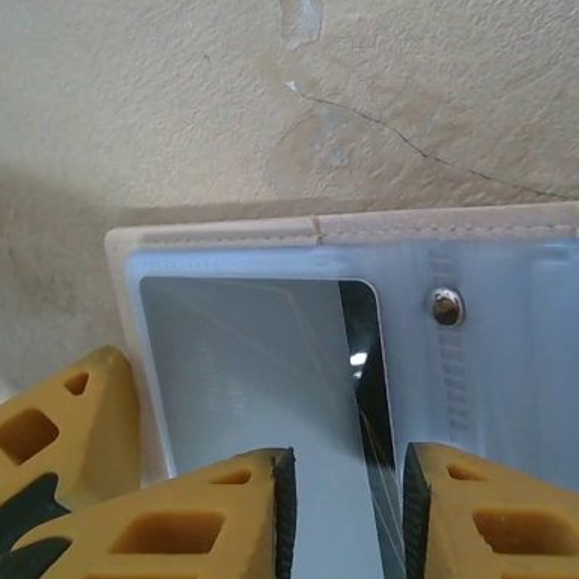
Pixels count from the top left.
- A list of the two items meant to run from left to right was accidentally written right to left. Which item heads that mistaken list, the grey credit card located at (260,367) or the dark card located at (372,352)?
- The dark card.
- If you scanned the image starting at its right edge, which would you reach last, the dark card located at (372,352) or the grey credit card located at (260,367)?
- The grey credit card.
